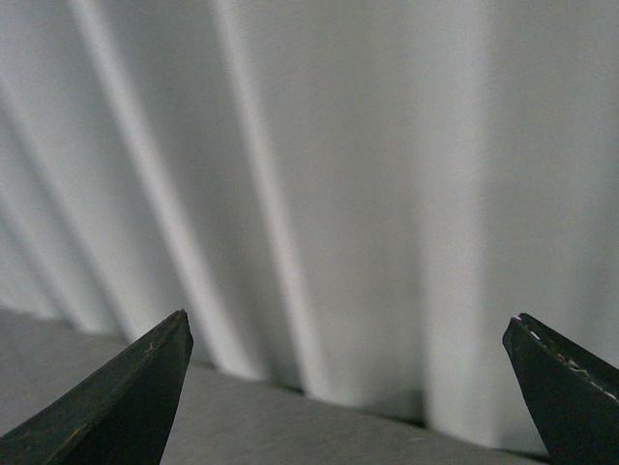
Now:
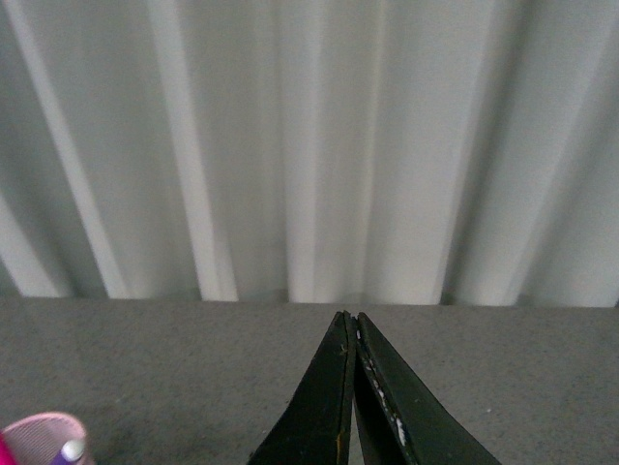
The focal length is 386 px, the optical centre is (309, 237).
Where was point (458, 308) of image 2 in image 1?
out of view
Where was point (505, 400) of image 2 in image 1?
out of view
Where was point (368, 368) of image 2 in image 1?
on the gripper
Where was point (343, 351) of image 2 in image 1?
on the gripper
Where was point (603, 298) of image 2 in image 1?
out of view
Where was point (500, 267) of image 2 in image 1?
out of view
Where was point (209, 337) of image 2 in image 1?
out of view
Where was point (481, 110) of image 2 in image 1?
out of view
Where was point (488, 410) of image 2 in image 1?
out of view
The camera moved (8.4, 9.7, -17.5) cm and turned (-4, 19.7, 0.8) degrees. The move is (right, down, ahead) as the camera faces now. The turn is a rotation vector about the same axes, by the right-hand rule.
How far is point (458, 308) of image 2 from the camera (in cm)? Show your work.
Match in image 1: out of view, so can't triangulate
Depth ≈ 60.0 cm
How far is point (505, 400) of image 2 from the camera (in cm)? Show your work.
Match in image 1: out of view, so can't triangulate
Depth ≈ 45.8 cm
